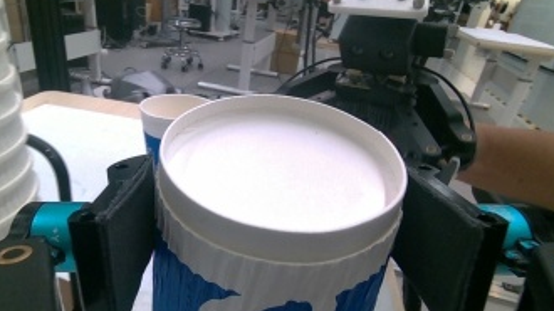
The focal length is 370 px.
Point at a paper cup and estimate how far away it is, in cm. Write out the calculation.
Location: (281, 184)
Opposite edges: (164, 233), (392, 243)
Size in the image = sqrt((392 - 164)^2 + (243 - 233)^2) = 228 px
Physical size: about 4.9 cm
Depth = focal length * physical size / size in the image = 370 * 4.9 / 228 = 8.0 cm
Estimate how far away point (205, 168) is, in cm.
8.5
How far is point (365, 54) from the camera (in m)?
0.215
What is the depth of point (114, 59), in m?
3.376
